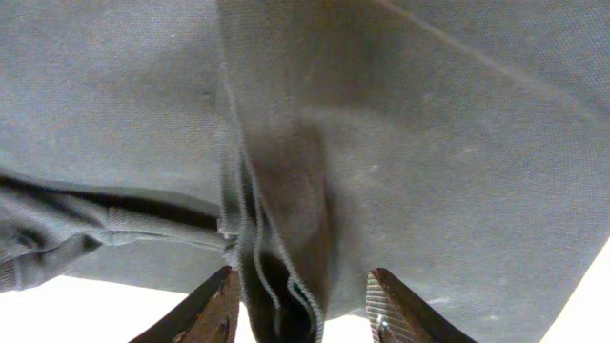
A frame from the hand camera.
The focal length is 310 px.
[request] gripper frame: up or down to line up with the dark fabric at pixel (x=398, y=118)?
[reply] Move the gripper up.
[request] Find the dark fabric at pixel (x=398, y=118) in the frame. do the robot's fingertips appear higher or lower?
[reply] In the frame, the robot's fingertips appear lower than the dark fabric at pixel (x=398, y=118).
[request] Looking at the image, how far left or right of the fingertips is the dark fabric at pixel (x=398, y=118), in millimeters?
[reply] Estimate: 39 mm right.
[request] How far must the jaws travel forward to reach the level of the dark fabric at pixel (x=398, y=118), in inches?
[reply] Looks like 2.0 in.
